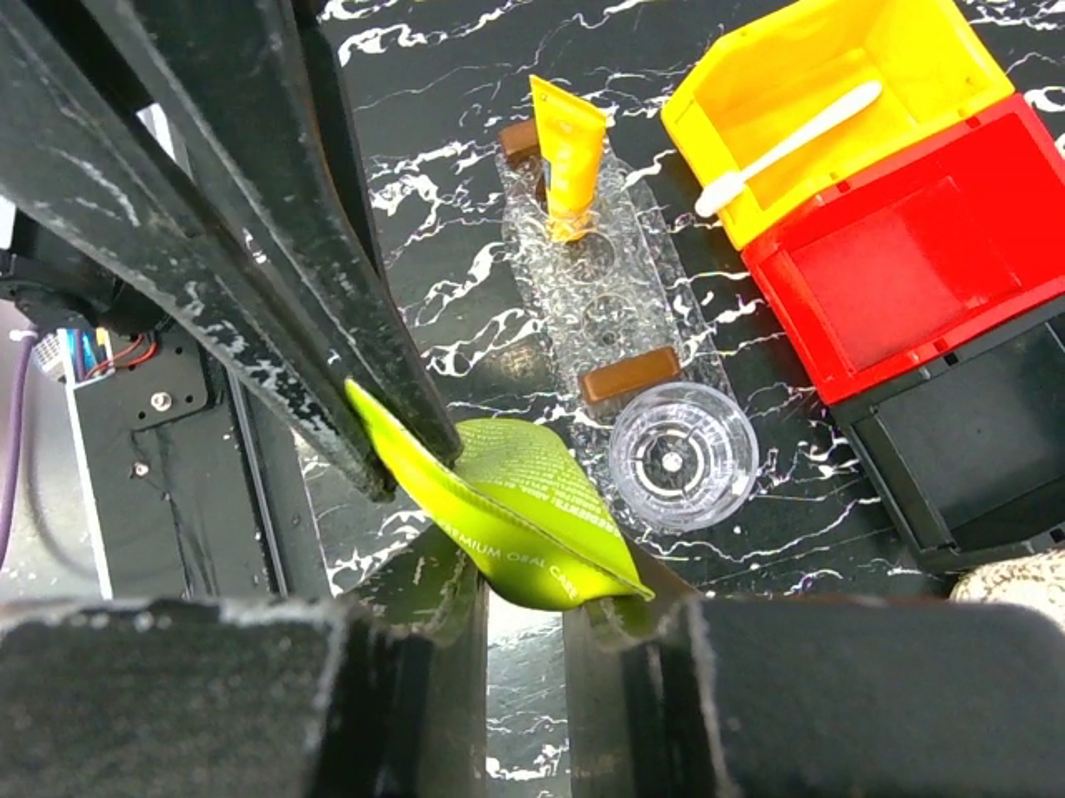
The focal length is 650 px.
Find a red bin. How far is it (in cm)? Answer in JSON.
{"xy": [937, 245], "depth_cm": 46.4}
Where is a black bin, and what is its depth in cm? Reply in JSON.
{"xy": [959, 439], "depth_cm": 44.1}
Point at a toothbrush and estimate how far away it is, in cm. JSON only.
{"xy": [859, 98], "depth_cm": 47.0}
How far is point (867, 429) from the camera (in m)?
0.41
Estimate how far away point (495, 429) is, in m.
0.12
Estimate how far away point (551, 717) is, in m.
0.44
